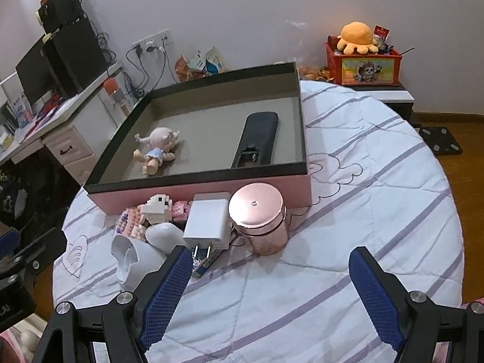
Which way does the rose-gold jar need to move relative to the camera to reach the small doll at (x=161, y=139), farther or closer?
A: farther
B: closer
A
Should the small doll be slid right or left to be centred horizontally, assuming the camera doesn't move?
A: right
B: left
A
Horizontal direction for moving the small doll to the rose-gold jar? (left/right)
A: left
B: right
B
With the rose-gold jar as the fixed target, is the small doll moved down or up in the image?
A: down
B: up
A
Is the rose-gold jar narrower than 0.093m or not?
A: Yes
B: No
A
